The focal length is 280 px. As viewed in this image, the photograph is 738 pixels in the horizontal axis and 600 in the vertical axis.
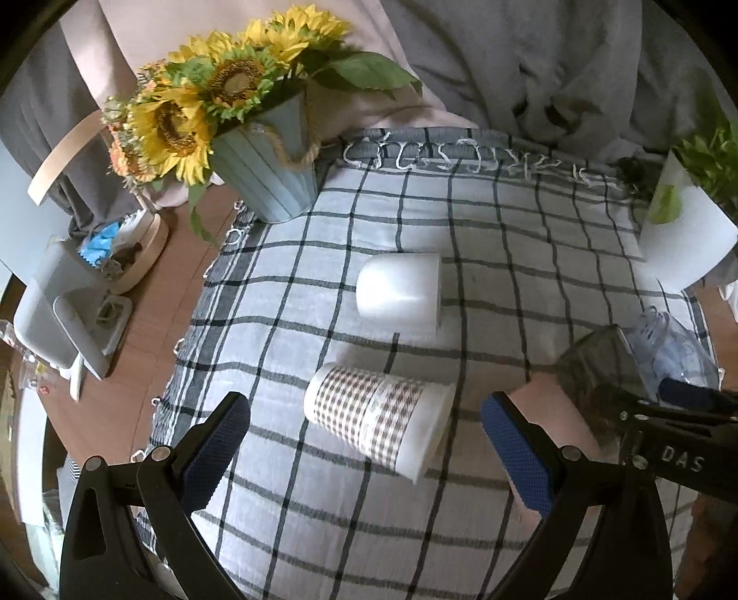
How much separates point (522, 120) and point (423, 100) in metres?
0.150

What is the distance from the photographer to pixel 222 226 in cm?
39.5

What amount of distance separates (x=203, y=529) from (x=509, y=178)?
1.833 ft

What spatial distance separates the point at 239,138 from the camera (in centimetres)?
21.7

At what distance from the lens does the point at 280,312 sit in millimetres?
285

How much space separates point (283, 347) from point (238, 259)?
0.500 feet

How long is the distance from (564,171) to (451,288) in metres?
0.281

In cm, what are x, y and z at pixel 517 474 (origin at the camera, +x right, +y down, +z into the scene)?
(5.0, 5.2, 7.2)

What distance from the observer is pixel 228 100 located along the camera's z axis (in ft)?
0.488

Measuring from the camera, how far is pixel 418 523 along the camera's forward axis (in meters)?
0.172

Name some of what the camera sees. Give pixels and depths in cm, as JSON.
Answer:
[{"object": "gingham paper cup", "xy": [378, 418], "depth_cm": 16.2}, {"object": "sunflower pot", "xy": [272, 171], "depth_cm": 27.7}, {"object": "white cup", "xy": [399, 286], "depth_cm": 20.5}, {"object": "checked cloth", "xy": [508, 259], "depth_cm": 27.0}, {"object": "round tray", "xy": [139, 249], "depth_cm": 37.4}]

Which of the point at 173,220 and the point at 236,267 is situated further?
the point at 173,220

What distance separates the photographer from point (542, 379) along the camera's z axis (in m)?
0.162

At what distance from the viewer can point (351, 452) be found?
8.29 inches

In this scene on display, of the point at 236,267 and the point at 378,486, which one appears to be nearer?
the point at 378,486

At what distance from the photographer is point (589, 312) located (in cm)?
22.5

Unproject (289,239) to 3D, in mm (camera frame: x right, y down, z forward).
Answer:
(-94, -93, 337)

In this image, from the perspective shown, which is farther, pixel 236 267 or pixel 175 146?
pixel 236 267
